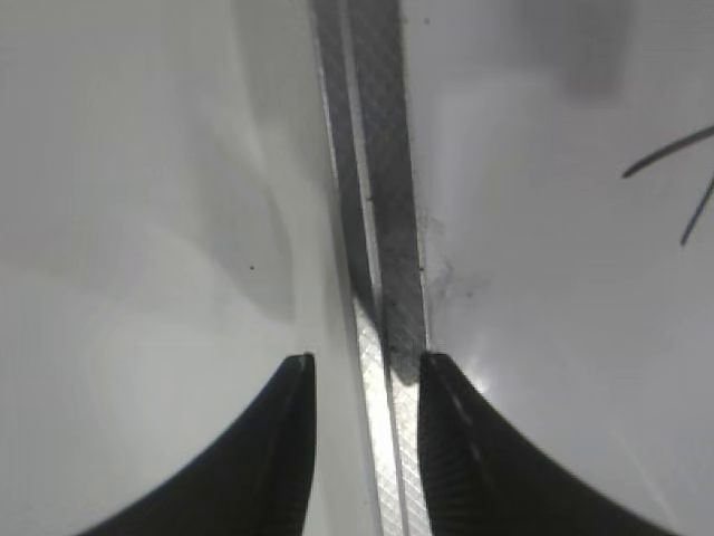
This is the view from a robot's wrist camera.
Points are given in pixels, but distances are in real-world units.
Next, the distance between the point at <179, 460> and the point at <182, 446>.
0.2 inches
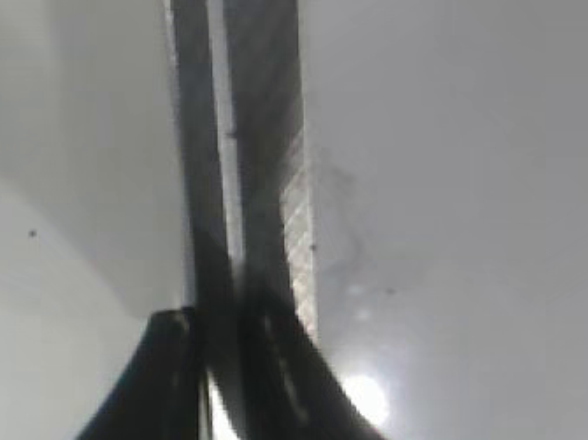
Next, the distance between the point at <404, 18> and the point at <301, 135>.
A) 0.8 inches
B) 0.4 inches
A
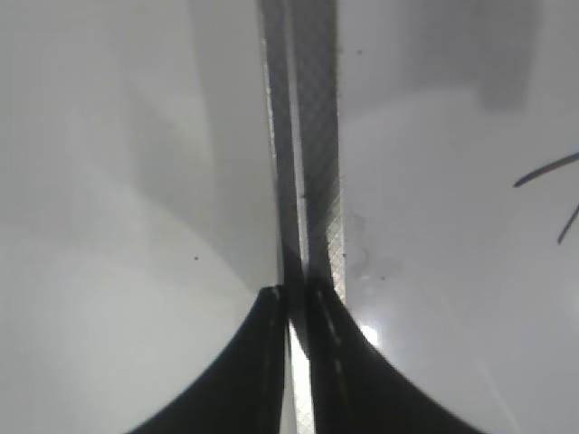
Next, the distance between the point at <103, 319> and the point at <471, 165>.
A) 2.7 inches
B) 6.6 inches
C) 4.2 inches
C
